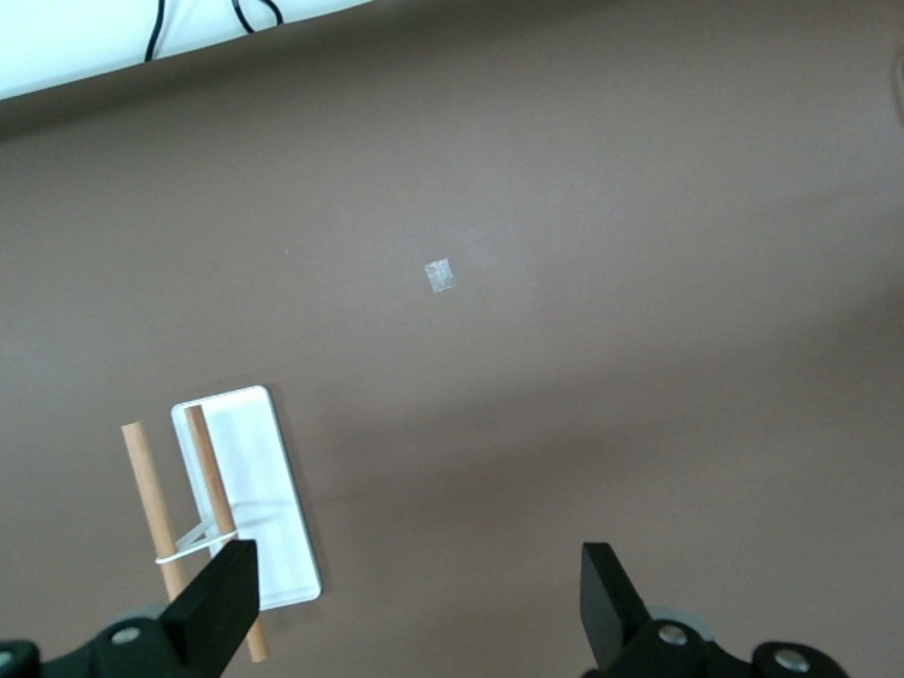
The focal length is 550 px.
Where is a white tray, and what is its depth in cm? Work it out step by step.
Pixel: (240, 417)
Endpoints: (217, 396), (275, 606)
Apparent span = √((275 - 217)² + (606 - 396)²) = 218 px
True span ≈ 23.8 cm
Depth = focal length × true span / apparent span = 550 × 23.8 / 218 = 60.0 cm
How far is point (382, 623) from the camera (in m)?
0.597
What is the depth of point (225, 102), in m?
0.559
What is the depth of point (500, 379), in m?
0.572
